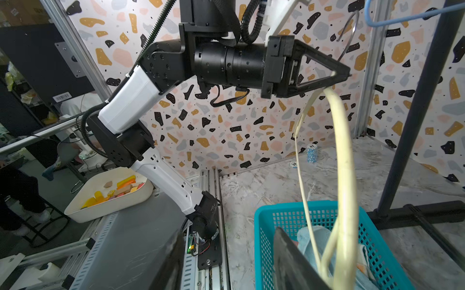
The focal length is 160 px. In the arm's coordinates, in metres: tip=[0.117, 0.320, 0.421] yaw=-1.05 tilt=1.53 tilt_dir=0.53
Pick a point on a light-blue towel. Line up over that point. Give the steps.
Light-blue towel: pixel (322, 233)
Where the gripper would land: below the image
Error right in the image ≈ 0.145 m
Error up in the image ≈ 0.165 m
Image right, in the arm's axes = (cos(yaw), sin(yaw)) = (cos(-1.05), sin(-1.05)) = (0.498, -0.867)
Image up, in the arm's axes = (-sin(yaw), cos(yaw)) = (0.867, 0.498)
Move = error right × image right + error up × image up = 0.145 × (0.498, -0.867) + 0.165 × (0.867, 0.498) = (0.215, -0.044) m
New position = tip + move = (0.117, 0.320) + (0.215, -0.044) = (0.332, 0.276) m
Distance to move = √(0.215² + (-0.044)²) = 0.219 m
Lined up already (within 0.02 m)? 0.219 ≥ 0.02, so no
